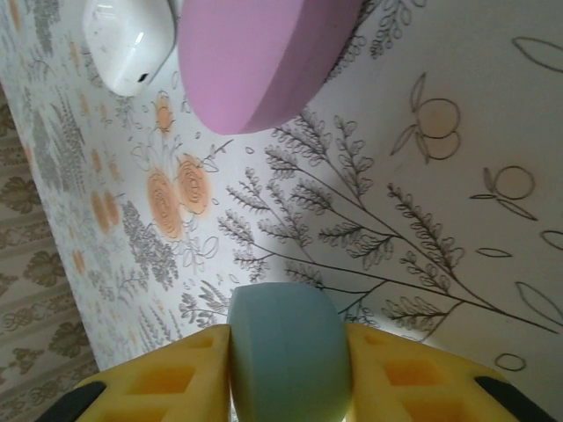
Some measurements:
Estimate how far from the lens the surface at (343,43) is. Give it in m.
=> 0.083 m
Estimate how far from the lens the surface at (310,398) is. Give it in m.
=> 0.077 m
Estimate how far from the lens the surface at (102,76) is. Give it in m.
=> 0.161 m
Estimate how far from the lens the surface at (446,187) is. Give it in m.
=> 0.078 m
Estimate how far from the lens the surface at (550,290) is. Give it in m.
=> 0.068 m
